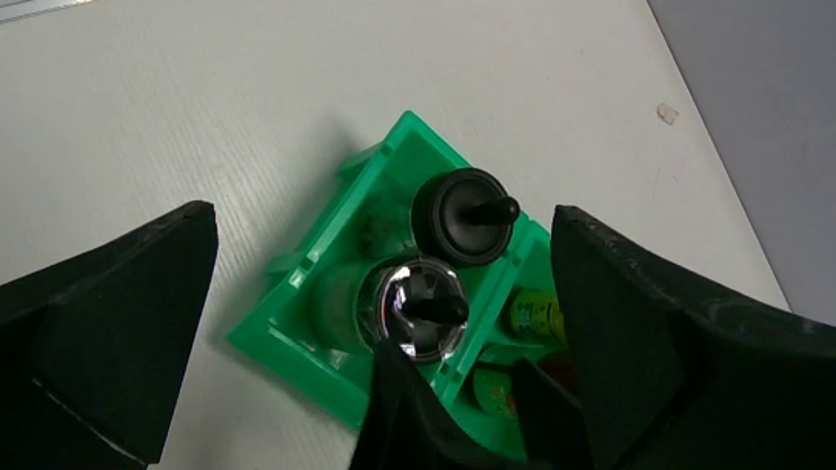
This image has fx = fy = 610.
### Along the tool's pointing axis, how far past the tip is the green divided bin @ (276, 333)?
Approx. 6.2 cm.

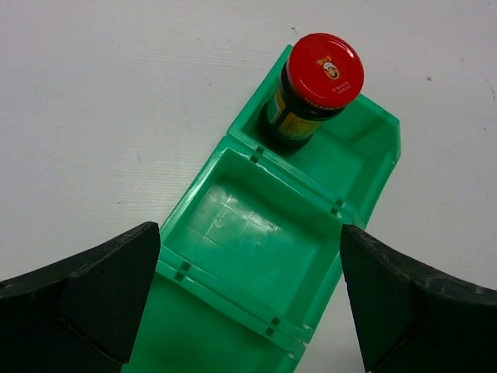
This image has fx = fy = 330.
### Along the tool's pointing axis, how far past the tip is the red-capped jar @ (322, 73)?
Approx. 15.9 cm.

